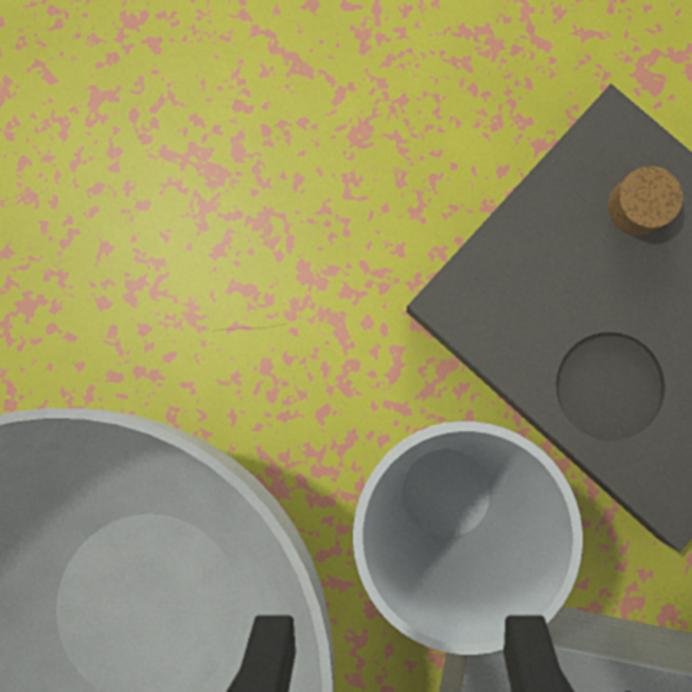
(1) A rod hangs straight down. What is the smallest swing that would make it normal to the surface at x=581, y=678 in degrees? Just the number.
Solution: 0
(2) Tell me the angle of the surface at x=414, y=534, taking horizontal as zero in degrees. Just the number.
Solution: 76
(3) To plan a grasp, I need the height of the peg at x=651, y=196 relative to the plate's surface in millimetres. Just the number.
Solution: 16
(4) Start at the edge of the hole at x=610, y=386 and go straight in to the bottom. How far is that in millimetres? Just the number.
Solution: 5
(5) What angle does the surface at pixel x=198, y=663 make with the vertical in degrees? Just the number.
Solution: 90
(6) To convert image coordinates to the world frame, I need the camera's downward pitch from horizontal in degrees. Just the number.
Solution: 84
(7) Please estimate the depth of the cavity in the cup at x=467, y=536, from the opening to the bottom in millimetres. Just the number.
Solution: 93
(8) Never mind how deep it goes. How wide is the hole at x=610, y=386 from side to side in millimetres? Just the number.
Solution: 48
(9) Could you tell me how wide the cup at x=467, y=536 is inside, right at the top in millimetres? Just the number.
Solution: 69
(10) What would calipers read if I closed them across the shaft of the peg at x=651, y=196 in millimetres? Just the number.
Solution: 27
